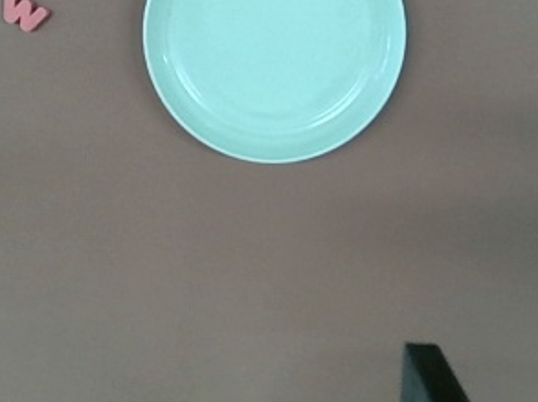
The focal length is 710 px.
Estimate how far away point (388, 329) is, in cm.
61.7
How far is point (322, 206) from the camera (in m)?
0.59
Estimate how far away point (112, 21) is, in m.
0.57
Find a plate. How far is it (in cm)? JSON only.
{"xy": [272, 10], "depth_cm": 55.2}
